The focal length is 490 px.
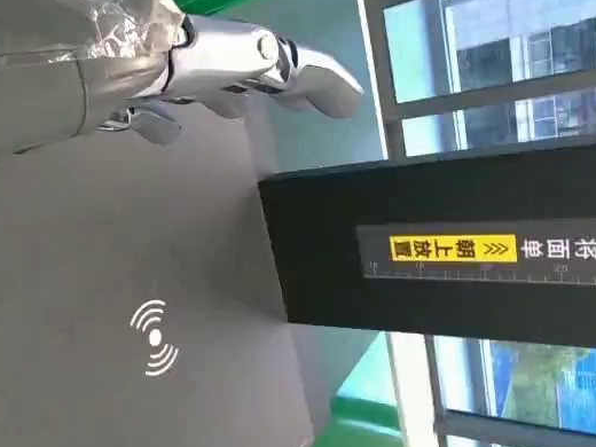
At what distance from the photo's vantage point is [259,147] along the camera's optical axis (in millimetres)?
488

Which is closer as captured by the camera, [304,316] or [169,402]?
[169,402]

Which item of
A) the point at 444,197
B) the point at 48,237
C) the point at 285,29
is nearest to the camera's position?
the point at 48,237

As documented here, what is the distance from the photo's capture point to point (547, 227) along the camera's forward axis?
0.366m

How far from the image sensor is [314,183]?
451 mm

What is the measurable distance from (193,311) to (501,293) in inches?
9.48

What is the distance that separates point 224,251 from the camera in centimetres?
42.9

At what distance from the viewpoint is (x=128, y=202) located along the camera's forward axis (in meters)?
0.336

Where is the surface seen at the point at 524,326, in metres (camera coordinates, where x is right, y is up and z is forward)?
(0.172, -0.079, 0.395)

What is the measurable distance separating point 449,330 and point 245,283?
181 mm

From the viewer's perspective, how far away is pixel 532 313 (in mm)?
389

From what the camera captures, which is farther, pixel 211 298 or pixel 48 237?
pixel 211 298

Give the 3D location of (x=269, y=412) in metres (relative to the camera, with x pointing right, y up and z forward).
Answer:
(-0.028, -0.186, 0.480)

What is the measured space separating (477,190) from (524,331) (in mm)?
116

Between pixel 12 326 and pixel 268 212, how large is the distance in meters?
0.273

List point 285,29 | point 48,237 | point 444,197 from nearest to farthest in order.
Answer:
point 48,237 < point 444,197 < point 285,29

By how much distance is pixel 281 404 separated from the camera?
1.635 ft

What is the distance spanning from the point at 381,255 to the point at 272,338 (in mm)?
142

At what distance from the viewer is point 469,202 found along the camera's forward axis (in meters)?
0.389

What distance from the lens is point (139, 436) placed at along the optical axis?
1.092 feet

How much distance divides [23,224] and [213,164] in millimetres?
187

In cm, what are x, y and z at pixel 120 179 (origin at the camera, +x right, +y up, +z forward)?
(-12.3, 3.1, 32.9)

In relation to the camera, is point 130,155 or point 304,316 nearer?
point 130,155
